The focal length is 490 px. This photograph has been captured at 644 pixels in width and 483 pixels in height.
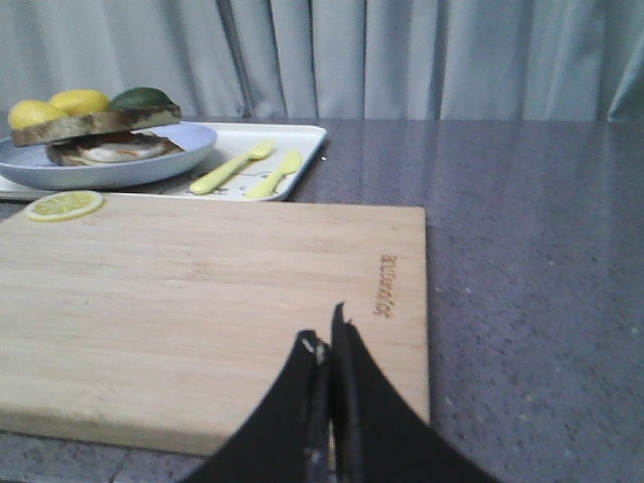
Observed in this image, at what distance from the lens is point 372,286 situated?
292mm

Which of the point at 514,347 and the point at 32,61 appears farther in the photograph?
the point at 32,61

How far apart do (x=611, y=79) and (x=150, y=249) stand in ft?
2.11

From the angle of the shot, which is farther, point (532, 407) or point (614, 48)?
point (614, 48)

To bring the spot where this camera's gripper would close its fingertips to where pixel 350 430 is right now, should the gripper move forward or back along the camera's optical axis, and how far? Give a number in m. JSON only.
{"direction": "back", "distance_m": 0.042}

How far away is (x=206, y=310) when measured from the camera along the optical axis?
276 millimetres

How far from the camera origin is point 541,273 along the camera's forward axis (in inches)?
13.12

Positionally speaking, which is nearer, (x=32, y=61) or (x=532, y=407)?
(x=532, y=407)

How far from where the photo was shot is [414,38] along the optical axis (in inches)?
27.14

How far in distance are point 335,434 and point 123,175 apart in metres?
0.40

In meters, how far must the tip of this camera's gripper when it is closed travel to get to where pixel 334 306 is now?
0.16

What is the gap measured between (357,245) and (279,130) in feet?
1.17

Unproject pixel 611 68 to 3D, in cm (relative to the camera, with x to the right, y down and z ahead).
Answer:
(39.0, -21.4, 66.6)

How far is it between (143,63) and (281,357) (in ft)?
2.22

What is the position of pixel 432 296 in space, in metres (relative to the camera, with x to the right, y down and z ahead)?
(0.071, 0.042, 0.311)

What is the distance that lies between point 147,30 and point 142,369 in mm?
655

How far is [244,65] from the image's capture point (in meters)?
0.74

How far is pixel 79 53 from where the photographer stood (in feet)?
2.59

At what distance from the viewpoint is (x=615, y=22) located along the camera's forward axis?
0.64 meters

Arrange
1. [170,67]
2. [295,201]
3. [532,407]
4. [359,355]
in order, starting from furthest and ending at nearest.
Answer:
[170,67] → [295,201] → [532,407] → [359,355]

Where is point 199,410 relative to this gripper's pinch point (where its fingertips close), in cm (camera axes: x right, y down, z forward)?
(-5.3, 4.4, 9.4)

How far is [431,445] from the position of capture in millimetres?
69

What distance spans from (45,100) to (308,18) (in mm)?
470

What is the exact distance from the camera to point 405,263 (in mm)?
317

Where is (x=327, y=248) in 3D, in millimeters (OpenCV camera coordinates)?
(6, 12, 338)

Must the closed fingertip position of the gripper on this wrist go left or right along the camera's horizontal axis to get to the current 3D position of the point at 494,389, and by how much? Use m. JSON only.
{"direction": "right", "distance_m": 0.081}

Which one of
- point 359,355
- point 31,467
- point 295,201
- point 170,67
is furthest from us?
point 170,67
